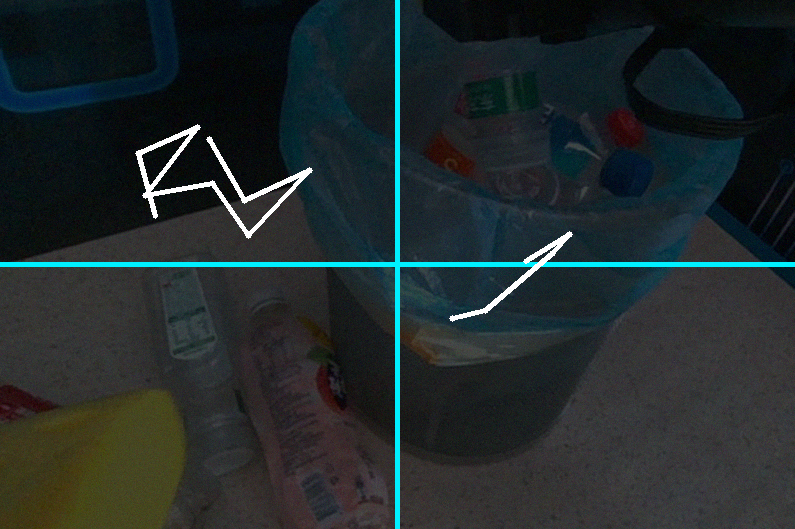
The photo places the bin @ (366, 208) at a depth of 0.301 m.
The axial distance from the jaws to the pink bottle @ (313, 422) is 0.243 m.
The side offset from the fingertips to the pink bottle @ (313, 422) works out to 0.123 m left.
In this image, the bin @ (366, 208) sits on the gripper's left.
